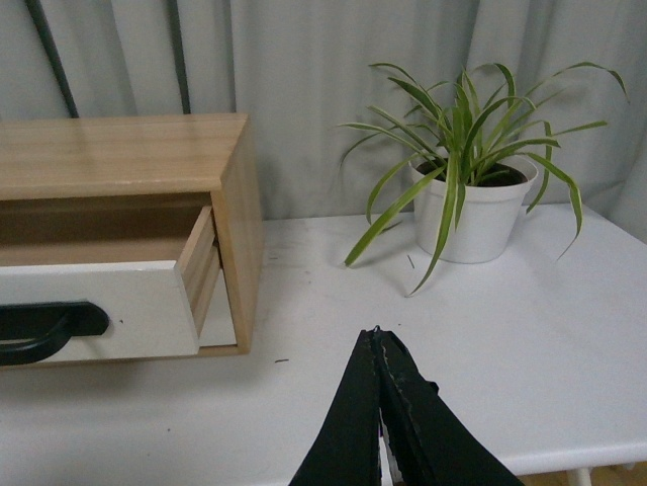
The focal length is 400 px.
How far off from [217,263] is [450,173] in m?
0.31

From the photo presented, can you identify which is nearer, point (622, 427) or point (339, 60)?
point (622, 427)

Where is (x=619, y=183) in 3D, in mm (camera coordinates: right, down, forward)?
(528, -114, 712)

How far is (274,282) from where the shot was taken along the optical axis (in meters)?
0.58

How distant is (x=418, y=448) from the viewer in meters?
0.06

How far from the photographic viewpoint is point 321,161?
2.251 feet

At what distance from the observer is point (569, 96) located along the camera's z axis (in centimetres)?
62.8

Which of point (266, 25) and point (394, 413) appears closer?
point (394, 413)

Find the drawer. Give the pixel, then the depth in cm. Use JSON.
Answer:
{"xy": [111, 310], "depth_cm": 26.3}

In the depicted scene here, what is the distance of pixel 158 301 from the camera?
0.861 ft

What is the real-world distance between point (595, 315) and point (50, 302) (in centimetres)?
57.7

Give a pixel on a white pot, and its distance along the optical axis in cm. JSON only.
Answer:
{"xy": [471, 213], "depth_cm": 55.0}

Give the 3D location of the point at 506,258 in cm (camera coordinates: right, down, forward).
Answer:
(28.1, 1.7, 61.6)

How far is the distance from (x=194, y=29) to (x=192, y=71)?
55 mm

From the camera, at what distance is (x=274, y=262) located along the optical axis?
624 mm

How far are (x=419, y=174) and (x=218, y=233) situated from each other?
322 mm

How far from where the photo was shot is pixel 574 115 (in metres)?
0.65

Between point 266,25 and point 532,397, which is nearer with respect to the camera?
point 532,397

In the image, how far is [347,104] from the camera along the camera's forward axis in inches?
25.00
